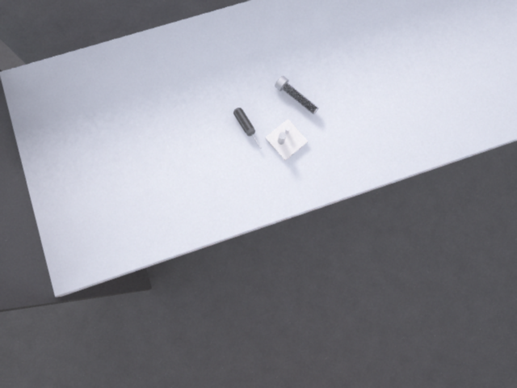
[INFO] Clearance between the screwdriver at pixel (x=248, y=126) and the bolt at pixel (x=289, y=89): 9 cm
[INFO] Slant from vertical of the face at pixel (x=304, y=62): 90 degrees
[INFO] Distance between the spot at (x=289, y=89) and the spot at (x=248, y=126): 13 cm
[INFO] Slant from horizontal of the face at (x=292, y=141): 0 degrees
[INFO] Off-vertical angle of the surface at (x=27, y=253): 0 degrees
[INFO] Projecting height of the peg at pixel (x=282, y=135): 4 cm
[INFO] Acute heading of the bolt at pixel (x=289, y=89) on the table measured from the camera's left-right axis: 41 degrees
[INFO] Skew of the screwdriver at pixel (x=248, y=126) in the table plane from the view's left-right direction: 59 degrees
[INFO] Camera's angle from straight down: 11 degrees
